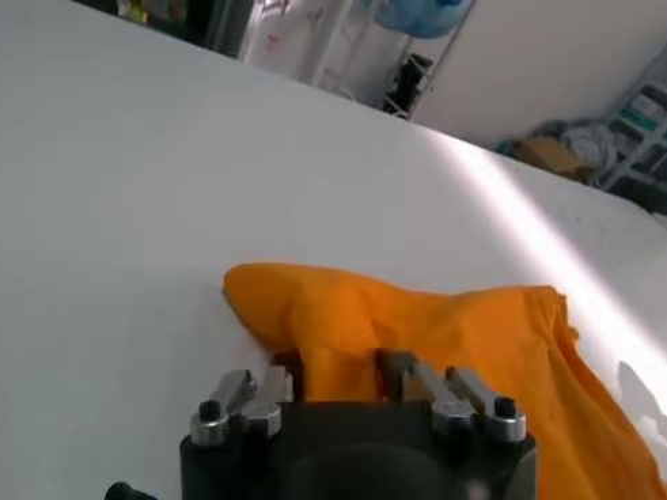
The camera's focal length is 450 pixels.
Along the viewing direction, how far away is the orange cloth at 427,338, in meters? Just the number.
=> 0.271
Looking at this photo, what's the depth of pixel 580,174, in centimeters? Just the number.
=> 239.6
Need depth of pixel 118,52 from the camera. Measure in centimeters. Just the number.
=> 42.2
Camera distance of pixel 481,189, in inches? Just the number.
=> 22.7
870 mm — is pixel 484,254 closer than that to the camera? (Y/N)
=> Y.
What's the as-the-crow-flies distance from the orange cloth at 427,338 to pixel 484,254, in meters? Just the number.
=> 0.200
